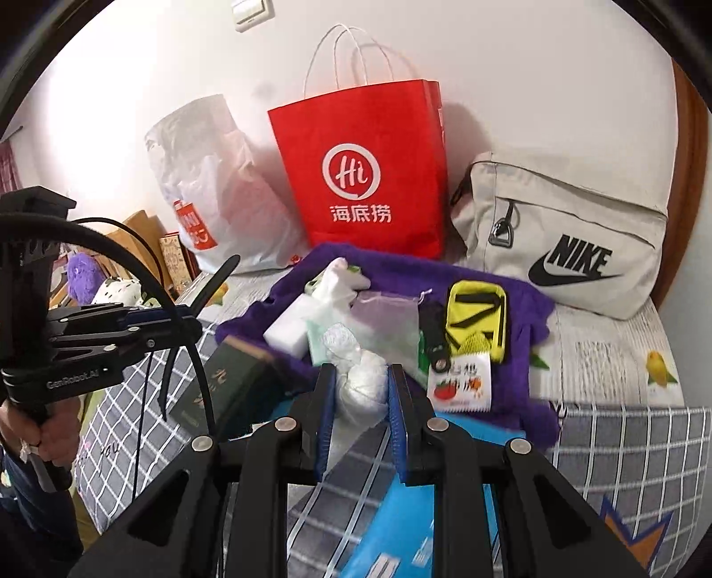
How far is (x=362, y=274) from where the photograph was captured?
16.07 inches

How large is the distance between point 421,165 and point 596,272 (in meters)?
0.264

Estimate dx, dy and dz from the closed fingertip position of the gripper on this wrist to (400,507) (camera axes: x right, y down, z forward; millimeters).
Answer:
(25, 101, 16)

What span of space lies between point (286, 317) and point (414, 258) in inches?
7.48

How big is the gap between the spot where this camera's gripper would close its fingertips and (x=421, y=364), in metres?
0.167

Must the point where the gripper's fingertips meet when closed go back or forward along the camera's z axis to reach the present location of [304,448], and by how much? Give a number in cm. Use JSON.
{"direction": "back", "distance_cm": 5.6}

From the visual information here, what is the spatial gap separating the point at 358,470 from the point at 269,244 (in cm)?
37.0

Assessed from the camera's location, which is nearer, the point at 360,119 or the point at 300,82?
the point at 360,119

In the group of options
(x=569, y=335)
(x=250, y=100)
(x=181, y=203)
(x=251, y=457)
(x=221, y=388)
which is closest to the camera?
(x=251, y=457)

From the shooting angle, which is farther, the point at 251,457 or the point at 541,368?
the point at 541,368

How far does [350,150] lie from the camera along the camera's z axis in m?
0.318

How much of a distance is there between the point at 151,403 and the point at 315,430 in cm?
38.3

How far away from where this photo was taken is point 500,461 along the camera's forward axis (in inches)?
2.51

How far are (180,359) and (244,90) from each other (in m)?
0.516

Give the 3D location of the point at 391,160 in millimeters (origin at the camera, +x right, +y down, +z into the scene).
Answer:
(37, -178, 312)

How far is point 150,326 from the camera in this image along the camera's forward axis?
13.0cm

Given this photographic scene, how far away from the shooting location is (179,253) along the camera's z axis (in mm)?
750

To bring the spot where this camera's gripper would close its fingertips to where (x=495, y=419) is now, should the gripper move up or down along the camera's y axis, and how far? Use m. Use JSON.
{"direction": "down", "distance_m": 0.068}

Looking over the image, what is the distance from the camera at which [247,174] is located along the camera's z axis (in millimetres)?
389

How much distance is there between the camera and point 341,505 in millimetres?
194

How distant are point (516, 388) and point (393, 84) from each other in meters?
0.349

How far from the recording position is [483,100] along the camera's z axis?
30.7 centimetres

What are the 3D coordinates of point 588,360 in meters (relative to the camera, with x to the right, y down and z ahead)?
(0.274, 0.071, 0.241)

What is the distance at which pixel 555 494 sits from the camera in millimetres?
44

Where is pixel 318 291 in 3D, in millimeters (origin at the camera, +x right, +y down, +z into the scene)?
(-52, -14, 330)

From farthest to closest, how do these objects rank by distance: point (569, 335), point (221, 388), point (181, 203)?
1. point (181, 203)
2. point (569, 335)
3. point (221, 388)

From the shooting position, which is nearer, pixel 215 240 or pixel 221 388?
pixel 221 388
